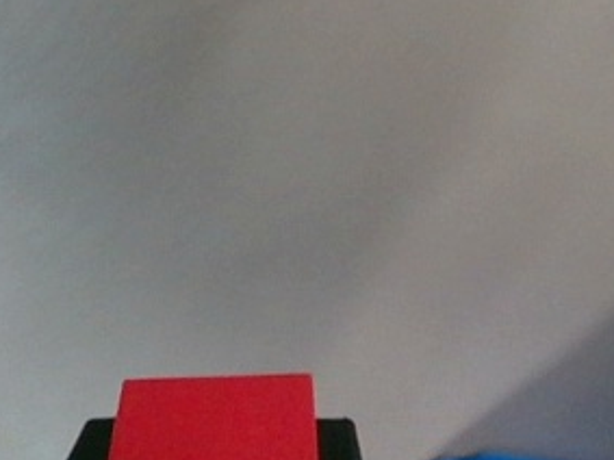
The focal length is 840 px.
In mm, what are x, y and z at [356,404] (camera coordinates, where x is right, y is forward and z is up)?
(22, 381, -77)

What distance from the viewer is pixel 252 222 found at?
0.976 feet

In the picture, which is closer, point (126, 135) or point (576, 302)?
point (126, 135)

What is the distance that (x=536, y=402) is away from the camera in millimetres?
407

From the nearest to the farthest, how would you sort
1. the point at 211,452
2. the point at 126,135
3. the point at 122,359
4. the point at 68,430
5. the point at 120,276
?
1. the point at 211,452
2. the point at 126,135
3. the point at 120,276
4. the point at 122,359
5. the point at 68,430

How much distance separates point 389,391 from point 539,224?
0.10 meters

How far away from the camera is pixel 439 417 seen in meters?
0.40

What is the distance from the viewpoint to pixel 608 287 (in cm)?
36.0

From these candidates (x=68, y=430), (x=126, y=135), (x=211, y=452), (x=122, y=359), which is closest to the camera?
(x=211, y=452)

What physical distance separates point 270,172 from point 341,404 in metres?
0.14

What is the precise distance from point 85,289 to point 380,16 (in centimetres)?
14.4

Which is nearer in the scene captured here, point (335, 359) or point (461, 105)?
point (461, 105)

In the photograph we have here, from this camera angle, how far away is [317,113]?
0.27 meters

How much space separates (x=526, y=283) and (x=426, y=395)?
7.4 centimetres

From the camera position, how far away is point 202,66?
0.823 feet

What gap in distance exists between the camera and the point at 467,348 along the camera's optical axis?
0.37 m

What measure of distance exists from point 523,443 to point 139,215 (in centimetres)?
24.2

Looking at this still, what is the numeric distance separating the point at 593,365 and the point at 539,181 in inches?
4.91

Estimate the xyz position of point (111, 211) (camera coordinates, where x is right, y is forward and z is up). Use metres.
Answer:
(-0.066, 0.282, 0.006)

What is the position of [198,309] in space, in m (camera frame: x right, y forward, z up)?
(-0.041, 0.321, -0.030)

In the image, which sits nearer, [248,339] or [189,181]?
[189,181]

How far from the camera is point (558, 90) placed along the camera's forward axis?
11.21 inches

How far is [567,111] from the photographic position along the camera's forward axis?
0.29 metres
